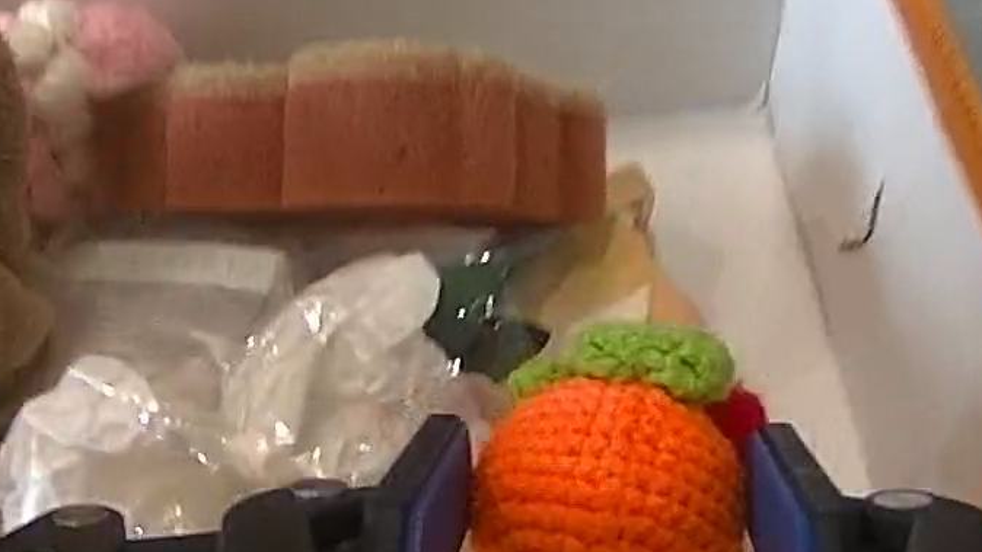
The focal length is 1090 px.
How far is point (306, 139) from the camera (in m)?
0.21
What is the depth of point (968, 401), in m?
0.20
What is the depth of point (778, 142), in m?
0.32
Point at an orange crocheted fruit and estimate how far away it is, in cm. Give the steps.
Location: (609, 491)
Edges: (474, 502), (743, 519)
Size in pixels = √((743 − 474)² + (519 − 502)²) = 270 px
Real size ≈ 3.1 cm
Distance from the camera = focal length × real size ÷ size in pixels = 1090 × 3.1 ÷ 270 = 12.5 cm
